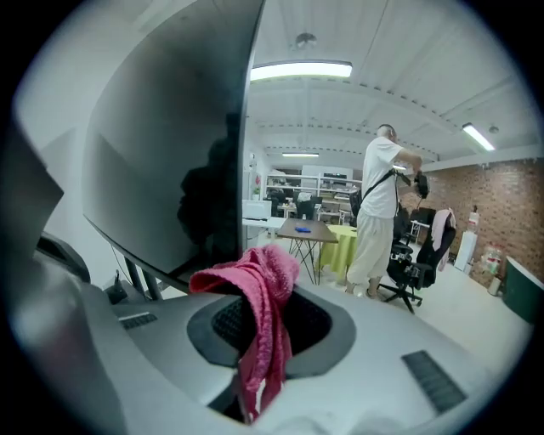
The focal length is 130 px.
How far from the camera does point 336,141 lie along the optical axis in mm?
3184

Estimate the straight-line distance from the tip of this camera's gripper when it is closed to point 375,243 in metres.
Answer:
1.076

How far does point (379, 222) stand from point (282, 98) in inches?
94.70

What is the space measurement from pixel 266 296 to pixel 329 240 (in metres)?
1.406

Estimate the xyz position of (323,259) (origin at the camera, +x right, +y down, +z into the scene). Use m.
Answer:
(0.771, 0.670, 1.859)

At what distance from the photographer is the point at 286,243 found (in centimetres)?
266.1

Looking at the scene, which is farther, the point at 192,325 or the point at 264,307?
the point at 264,307

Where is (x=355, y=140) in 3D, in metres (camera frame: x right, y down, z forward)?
(2.244, -2.075, 2.860)

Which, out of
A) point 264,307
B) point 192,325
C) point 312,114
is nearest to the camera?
point 192,325

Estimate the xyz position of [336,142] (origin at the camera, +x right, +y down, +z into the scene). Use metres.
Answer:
(1.827, -2.167, 3.233)

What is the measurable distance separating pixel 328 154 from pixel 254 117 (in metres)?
2.686

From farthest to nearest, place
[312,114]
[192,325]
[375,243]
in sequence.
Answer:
[312,114]
[375,243]
[192,325]

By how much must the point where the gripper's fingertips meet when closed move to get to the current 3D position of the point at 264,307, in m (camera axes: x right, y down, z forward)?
(0.001, 0.009, -0.030)

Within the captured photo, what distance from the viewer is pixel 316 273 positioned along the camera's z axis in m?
1.754

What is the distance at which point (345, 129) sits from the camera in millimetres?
2484

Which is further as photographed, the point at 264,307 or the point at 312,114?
the point at 312,114

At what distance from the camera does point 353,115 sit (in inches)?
75.49

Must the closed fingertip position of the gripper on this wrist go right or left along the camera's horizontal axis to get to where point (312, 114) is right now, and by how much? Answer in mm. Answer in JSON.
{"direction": "right", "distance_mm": 797}

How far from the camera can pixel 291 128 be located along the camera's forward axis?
2848 mm

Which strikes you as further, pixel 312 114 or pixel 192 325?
pixel 312 114

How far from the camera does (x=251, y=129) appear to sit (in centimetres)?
267.3

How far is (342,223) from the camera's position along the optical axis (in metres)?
3.718

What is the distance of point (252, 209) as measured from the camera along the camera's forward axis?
1.878 meters

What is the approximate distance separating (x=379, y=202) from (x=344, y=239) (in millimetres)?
785

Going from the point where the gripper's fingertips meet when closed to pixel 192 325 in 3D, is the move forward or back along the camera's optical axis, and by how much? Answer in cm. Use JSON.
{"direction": "back", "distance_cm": 6.4}

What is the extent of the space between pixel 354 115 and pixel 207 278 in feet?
10.373

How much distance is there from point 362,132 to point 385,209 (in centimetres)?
292.0
